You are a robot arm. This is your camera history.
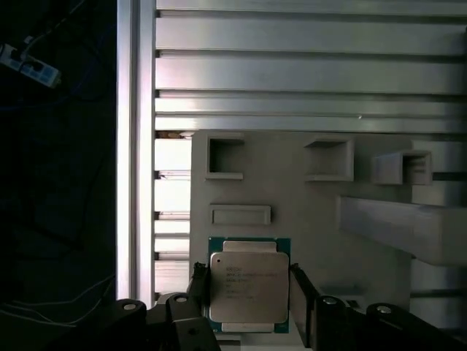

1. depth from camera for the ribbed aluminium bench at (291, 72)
It's 28.5 centimeters away.
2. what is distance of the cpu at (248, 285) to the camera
That's 15.3 centimeters.
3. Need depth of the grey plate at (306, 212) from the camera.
I'd estimate 27.9 centimeters.
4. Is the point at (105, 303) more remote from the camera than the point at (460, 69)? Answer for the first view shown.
yes
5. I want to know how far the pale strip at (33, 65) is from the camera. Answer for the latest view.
Depth: 107.8 centimeters.
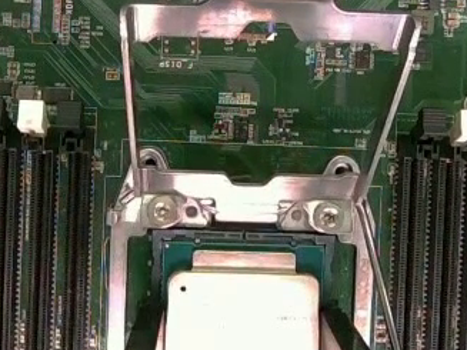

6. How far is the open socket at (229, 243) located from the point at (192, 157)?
Straight line: 2.7 centimeters.
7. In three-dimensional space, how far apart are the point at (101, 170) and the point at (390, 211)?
About 8.5 centimeters apart.
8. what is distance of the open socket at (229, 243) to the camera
16.3 centimeters or so.
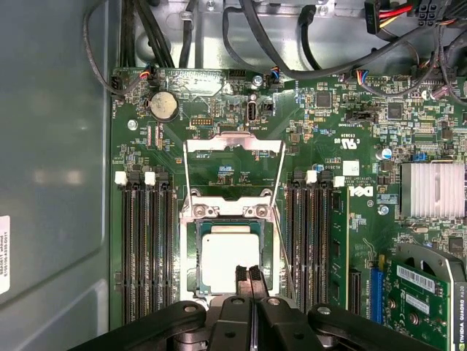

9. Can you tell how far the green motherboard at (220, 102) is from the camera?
It's about 22.4 centimeters away.
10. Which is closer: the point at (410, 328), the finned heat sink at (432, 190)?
The point at (410, 328), I think.
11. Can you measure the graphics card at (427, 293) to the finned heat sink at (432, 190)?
I get 8.4 centimeters.
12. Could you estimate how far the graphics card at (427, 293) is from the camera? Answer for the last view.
Its depth is about 17.4 centimeters.
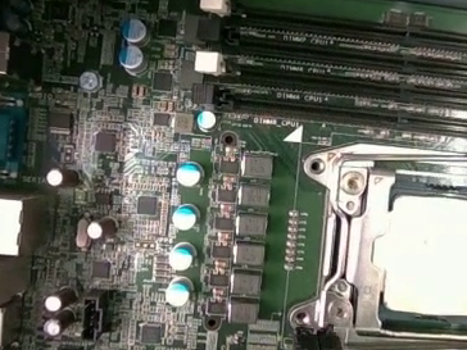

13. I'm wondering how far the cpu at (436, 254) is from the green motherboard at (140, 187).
The distance is about 11.0 centimeters.
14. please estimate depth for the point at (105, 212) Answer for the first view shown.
The camera is 109.3 centimeters from the point at (105, 212).
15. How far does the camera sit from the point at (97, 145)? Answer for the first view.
Looks like 109.3 centimeters.
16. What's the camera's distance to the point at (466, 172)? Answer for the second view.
It's 16.5 centimeters away.
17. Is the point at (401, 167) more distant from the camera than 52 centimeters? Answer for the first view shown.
no
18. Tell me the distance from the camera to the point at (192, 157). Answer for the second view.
Depth: 16.6 centimeters.
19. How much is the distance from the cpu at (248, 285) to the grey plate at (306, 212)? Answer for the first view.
Best guess: 14.3 centimeters.
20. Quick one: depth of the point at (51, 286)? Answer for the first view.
It's about 109.7 centimeters away.
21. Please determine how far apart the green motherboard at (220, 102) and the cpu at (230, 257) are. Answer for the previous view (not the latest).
Close to 11.8 centimeters.
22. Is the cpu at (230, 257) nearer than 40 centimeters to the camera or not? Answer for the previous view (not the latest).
yes
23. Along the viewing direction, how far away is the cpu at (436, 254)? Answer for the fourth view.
Somewhere near 17.7 centimeters.
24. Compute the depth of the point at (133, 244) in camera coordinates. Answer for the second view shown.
It's 16.6 centimeters away.
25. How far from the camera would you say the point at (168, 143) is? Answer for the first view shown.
That's 28.2 centimeters.
